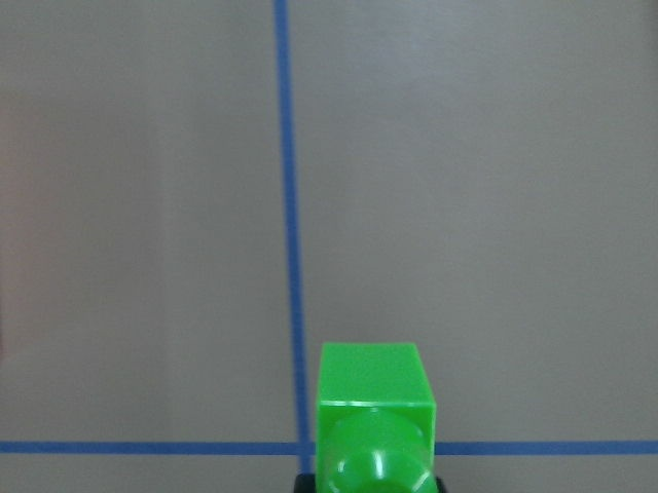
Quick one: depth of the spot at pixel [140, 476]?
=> The camera is 14.4 inches from the spot at pixel [140, 476].
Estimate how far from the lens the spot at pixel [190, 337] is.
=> Estimated at 14.2 inches.
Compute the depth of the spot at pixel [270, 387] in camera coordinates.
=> Somewhere near 14.0 inches.
